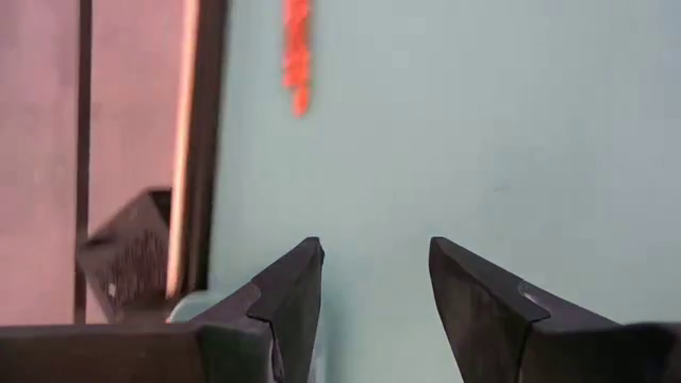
### The spot at (467, 338) is how far from the camera, in inches? Say it as you would aloud.
Three inches.

### Find the real distance, not the image one, between the spot at (289, 32) and the spot at (165, 54). Give it in inches. Say it as you would aloud.
Forty-seven inches.

### How far back from the lens is the spot at (498, 66), in inches? Say it as you would aloud.
Eight inches.

